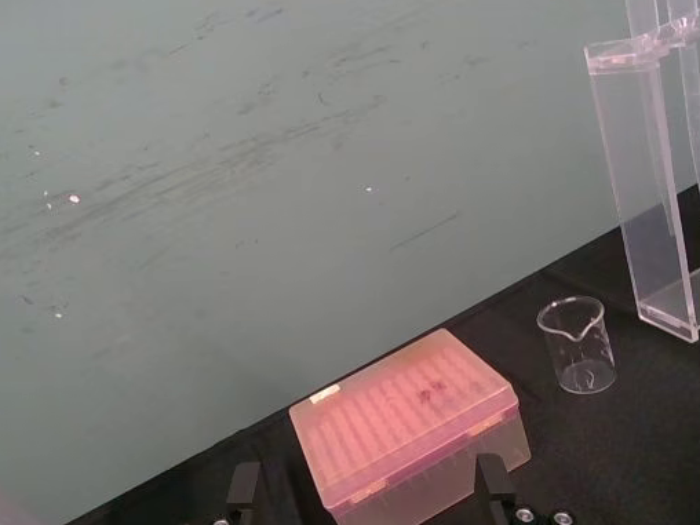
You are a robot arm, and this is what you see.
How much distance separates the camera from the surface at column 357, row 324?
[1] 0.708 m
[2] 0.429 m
[1] 0.708 m
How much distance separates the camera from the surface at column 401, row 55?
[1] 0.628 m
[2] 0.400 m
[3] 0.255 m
[1] 0.628 m
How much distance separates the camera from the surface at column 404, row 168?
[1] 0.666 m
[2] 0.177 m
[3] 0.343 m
[1] 0.666 m
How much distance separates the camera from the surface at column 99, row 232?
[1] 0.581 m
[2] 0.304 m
[1] 0.581 m
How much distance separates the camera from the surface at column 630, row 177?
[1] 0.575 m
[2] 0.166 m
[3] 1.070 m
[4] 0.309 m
[4] 0.309 m
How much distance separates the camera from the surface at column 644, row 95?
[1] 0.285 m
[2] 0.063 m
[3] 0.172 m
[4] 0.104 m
[1] 0.285 m
